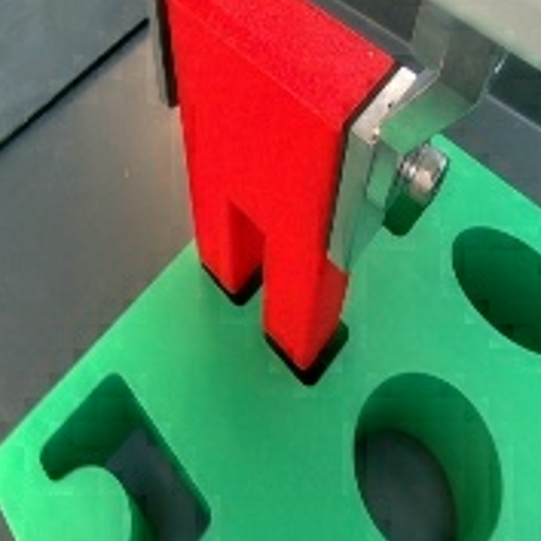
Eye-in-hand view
- Quick check: how far is the spot at x=383, y=74 from the spot at x=221, y=466? In cm, please.
- Somewhere around 11.8 cm.
- Let me check the distance from the spot at x=132, y=288 to the spot at x=197, y=453. In cm, please.
- Around 10.7 cm.
- What's the distance from my viewpoint to the spot at x=383, y=74? In cm, please.
- It's about 11.4 cm away.
- how far away is the spot at x=267, y=401 from the spot at x=356, y=209
In cm, please.
- Estimated: 8.8 cm.
